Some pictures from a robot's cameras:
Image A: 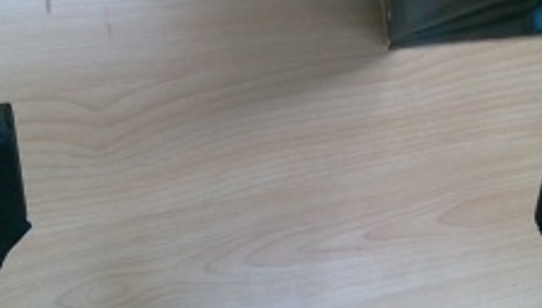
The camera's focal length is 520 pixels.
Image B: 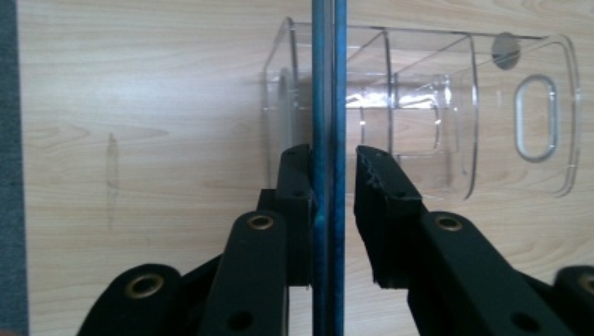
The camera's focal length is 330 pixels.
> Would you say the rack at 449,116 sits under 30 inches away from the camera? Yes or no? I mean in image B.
Yes.
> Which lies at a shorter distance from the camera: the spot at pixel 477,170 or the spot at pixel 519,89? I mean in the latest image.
The spot at pixel 519,89.
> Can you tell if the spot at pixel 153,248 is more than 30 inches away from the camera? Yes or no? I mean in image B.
No.
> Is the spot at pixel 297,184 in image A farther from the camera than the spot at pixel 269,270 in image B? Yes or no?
Yes.
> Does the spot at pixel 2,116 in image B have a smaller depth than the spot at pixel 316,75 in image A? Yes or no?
No.
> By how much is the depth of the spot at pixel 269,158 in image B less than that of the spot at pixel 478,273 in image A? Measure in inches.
2.5 inches.
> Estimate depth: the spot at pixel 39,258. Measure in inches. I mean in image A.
12.9 inches.
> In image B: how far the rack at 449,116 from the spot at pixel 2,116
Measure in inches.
41.9 inches.
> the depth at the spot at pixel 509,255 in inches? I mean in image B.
17.2 inches.
